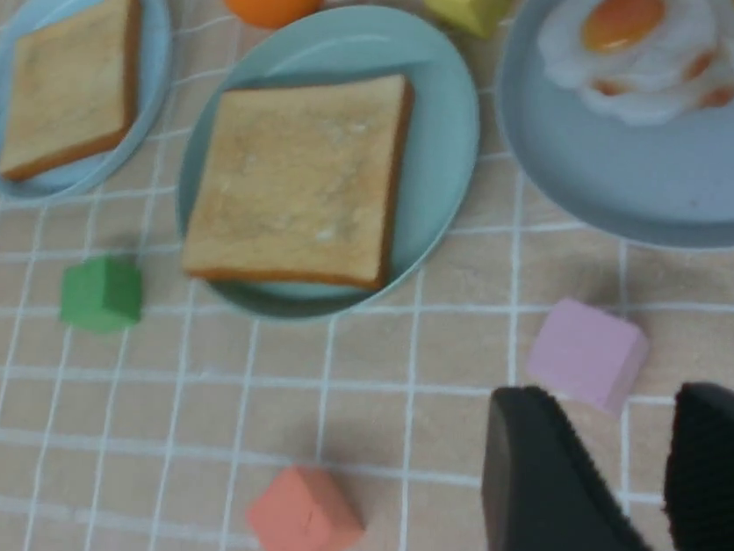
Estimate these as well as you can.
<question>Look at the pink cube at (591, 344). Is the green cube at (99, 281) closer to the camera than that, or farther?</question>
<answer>farther</answer>
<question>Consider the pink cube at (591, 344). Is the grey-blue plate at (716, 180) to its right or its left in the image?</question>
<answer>right</answer>
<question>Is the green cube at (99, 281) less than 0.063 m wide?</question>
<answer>yes</answer>
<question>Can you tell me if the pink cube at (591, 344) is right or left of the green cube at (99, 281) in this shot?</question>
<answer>right</answer>
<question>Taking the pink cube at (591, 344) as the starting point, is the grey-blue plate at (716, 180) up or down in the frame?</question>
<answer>up</answer>
